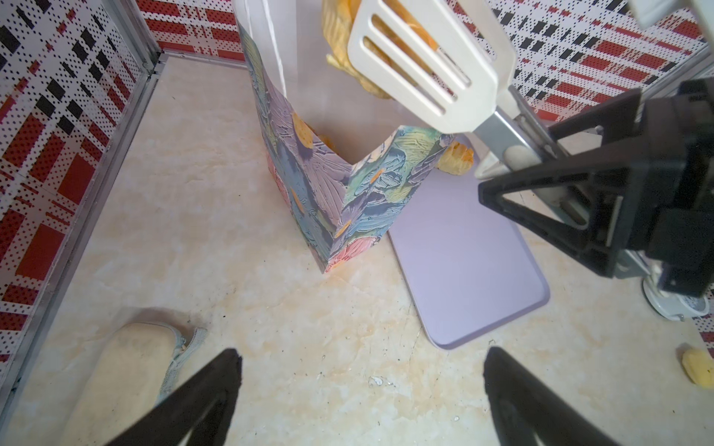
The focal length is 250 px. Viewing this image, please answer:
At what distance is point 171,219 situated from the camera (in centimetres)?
38.7

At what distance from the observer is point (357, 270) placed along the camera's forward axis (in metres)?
0.416

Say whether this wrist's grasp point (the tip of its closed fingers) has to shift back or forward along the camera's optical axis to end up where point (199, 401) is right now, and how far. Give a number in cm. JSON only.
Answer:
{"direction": "back", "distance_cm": 1.8}

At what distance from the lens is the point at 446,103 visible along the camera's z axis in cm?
14.4

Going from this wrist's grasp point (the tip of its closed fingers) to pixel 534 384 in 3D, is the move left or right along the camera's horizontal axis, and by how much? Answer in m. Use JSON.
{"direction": "right", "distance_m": 0.051}

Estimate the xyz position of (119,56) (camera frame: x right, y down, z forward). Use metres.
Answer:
(-0.459, -0.289, 0.473)

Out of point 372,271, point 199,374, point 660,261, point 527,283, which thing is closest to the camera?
point 199,374

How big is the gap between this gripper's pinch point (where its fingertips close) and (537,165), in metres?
0.141

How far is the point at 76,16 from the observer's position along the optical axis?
38.4cm

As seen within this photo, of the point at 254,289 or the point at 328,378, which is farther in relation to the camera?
the point at 254,289

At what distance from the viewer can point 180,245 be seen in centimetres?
37.5

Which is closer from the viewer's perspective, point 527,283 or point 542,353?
point 542,353

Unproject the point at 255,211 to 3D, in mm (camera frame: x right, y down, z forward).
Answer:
(-179, -13, 419)

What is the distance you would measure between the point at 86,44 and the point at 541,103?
3.244 feet

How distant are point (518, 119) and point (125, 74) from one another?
68.2cm

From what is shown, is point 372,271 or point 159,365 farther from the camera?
point 372,271

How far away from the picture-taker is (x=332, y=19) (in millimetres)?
152

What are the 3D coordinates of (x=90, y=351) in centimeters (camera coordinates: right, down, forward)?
(-33.4, 15.0, 30.8)

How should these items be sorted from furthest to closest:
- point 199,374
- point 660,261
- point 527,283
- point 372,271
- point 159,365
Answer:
1. point 527,283
2. point 372,271
3. point 159,365
4. point 660,261
5. point 199,374

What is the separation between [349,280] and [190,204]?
11.00 inches

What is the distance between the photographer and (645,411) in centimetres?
42.4

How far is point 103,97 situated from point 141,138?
0.108 metres

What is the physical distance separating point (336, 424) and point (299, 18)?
45.2 centimetres

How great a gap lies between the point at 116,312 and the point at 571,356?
0.701 m

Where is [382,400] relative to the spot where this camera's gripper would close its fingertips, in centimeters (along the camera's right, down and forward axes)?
(2.8, 18.5, 25.8)

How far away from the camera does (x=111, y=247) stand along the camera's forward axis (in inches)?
14.02

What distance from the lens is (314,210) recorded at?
0.271 metres
